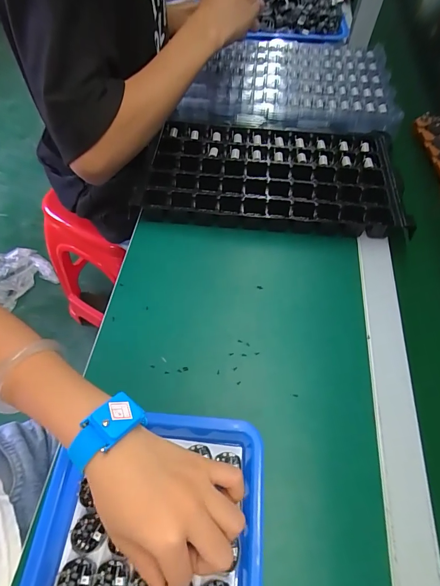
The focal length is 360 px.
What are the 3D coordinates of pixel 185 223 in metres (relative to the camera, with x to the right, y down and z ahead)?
(-0.046, -0.094, 0.480)

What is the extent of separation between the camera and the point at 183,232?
0.48 m

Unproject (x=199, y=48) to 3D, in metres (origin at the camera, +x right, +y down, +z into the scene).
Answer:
(-0.024, -0.285, 0.413)

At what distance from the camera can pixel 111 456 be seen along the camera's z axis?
0.25 meters

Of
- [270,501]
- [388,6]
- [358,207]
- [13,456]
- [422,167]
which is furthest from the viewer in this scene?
[388,6]

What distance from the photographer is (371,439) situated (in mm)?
339

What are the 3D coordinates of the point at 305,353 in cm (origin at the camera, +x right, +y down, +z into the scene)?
(9.4, 6.7, 39.0)

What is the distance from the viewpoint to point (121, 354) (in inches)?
15.12

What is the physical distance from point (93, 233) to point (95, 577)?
2.106 ft

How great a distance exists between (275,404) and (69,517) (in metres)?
0.20

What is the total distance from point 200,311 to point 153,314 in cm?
5.5

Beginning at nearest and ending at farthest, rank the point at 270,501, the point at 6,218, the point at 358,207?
the point at 270,501 → the point at 358,207 → the point at 6,218

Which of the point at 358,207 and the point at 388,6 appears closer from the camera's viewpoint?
the point at 358,207

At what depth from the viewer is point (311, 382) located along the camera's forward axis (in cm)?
36.8

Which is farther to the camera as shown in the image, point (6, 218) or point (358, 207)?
point (6, 218)

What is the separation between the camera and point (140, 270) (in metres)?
0.44

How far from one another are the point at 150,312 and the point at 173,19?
54.5cm

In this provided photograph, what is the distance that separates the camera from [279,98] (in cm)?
56.9

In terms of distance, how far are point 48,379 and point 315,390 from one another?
0.820 ft

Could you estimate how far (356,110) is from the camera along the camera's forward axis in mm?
561

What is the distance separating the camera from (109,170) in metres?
0.44

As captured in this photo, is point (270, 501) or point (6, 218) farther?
point (6, 218)

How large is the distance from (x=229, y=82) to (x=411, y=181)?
1.087 feet
